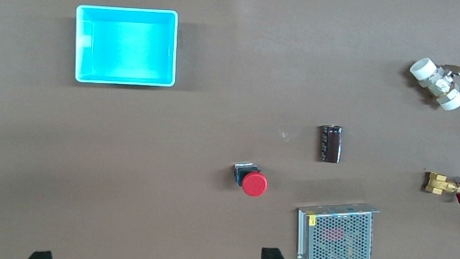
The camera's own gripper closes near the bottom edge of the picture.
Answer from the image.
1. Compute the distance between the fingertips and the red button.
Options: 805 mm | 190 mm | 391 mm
391 mm
